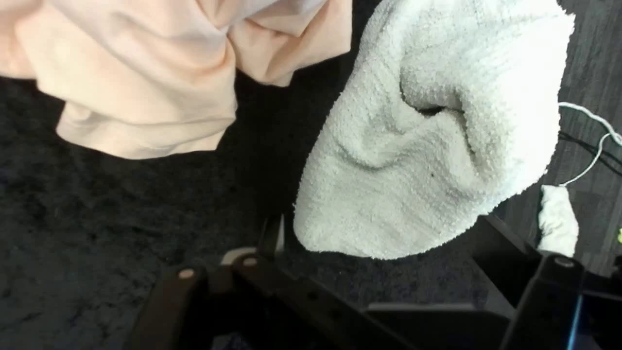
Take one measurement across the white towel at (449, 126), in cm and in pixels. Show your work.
True size ~ 13.5 cm
Edge pixels: (331, 110), (556, 142)
Size in pixels = sqrt((556 - 331)**2 + (142 - 110)**2) = 227 px
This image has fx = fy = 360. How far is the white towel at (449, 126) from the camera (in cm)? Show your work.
Distance = focal length * true size / size in pixels = 360 * 13.5 / 227 = 21.4 cm
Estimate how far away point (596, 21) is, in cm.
148.5
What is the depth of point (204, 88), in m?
0.17
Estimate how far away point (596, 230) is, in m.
1.66
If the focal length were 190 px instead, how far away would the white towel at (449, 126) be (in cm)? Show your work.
Distance = focal length * true size / size in pixels = 190 * 13.5 / 227 = 11.3 cm
